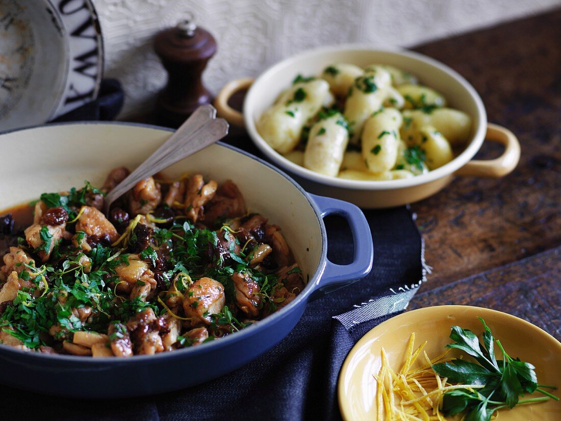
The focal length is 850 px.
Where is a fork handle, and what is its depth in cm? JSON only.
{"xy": [173, 150], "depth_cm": 69.7}
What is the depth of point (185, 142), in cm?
69.3
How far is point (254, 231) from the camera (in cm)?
67.1
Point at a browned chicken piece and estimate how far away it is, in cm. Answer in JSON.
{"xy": [203, 300], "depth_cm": 60.4}
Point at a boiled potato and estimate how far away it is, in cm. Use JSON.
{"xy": [291, 114], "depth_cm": 75.6}
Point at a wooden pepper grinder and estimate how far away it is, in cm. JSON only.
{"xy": [182, 71], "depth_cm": 77.0}
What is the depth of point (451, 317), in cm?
63.4
